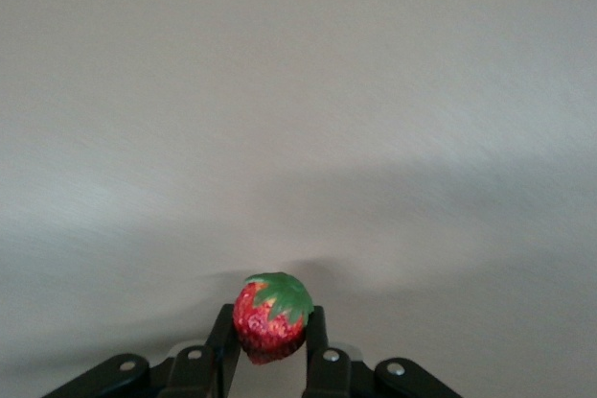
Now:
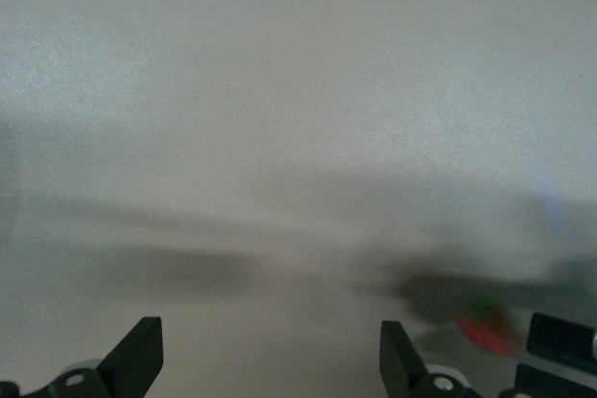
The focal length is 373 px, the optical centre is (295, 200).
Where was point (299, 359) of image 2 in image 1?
out of view
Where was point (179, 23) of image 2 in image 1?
[92, 188]
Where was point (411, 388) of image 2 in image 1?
on the gripper
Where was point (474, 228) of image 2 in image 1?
[552, 323]
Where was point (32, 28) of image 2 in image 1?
out of view
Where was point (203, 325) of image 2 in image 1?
out of view
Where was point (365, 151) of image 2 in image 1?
[367, 268]
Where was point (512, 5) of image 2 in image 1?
[495, 30]
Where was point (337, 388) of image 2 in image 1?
out of view
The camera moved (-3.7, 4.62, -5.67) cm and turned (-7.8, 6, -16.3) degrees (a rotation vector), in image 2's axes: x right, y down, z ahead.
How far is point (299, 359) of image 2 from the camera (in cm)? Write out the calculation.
In image 1: out of view, so can't triangulate
Depth by eye ~ 26.2 cm
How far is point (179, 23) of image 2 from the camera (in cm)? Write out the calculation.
In image 1: (92, 188)
Lens distortion: small
With the camera's turn undone = (92, 188) rotated by (7.8, -6, 16.3) degrees = (53, 67)
Shift in x = 53 - 179 = -126 px
Pixels from centre = 53 - 295 = -242 px
Depth = (focal length * move right - pixels from centre * move ahead) / shift = (373 * (-3.7) - (-242) * (-5.67)) / (-126) = (-1380.1 - 1372.14) / (-126) = -2752.24 / (-126) = 21.8 cm
